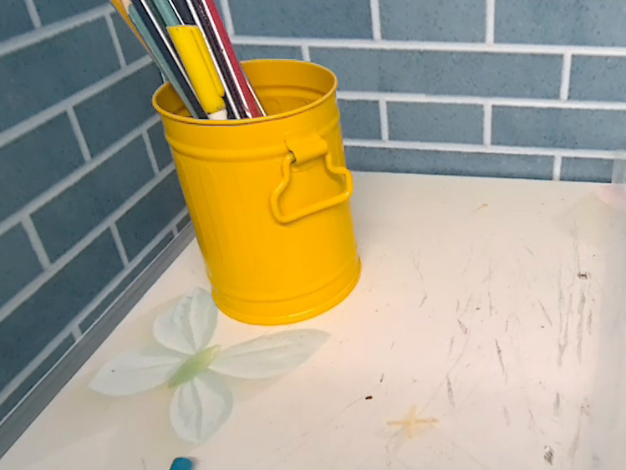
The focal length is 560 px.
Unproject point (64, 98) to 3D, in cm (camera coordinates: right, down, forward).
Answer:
(-15.1, -8.2, 42.2)

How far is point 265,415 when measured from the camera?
0.962 ft

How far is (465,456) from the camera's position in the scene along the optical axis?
0.808 ft

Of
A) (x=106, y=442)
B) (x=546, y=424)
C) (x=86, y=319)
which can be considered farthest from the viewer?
(x=86, y=319)

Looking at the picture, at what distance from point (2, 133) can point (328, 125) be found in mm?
197

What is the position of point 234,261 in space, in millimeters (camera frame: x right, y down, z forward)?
(-38, 14, 332)

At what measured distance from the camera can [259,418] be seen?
0.960 feet

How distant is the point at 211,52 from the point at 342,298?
0.482 feet

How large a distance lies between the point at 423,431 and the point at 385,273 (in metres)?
0.12

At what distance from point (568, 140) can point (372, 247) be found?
197 mm

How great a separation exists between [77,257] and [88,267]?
0.43 inches

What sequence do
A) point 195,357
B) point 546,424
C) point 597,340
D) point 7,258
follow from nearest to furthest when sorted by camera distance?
point 546,424
point 597,340
point 195,357
point 7,258

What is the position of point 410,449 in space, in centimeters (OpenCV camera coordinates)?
(4.6, 9.3, 25.6)

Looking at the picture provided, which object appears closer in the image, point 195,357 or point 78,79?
point 195,357

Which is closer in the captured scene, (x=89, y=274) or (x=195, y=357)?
(x=195, y=357)

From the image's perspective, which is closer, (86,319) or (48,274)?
(48,274)

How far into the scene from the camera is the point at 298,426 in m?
0.28

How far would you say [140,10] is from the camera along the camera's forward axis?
31.5 centimetres

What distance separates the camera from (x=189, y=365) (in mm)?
334

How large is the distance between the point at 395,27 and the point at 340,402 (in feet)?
0.96

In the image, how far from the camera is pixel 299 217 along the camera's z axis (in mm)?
311

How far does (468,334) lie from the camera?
307 mm

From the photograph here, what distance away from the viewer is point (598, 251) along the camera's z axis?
1.133 ft
